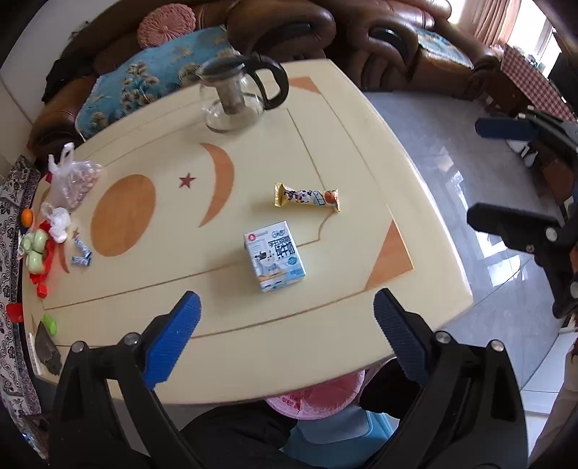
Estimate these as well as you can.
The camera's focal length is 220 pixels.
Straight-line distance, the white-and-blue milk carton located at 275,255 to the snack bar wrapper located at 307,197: 110mm.
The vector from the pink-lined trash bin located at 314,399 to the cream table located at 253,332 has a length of 379mm.
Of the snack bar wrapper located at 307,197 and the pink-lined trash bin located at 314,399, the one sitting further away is the pink-lined trash bin.
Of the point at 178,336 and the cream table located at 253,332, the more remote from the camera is the cream table located at 253,332.
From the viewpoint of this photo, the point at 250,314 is 314mm away.
